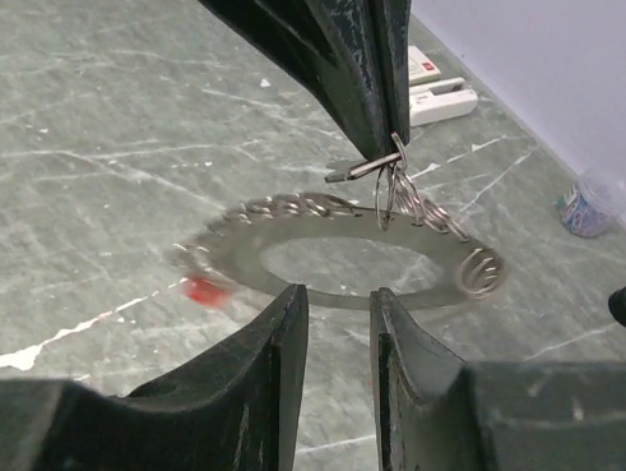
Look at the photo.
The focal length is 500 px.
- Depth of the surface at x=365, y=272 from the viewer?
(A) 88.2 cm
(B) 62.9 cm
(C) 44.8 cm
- (C)
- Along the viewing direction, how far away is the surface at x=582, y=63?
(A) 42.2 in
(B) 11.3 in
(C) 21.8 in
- (C)
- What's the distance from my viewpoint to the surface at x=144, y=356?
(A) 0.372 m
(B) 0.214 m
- (A)
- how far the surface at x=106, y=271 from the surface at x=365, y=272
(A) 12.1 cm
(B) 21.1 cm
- (B)
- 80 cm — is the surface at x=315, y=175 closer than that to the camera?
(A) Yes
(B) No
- (A)
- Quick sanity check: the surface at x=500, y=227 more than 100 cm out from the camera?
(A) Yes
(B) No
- (B)
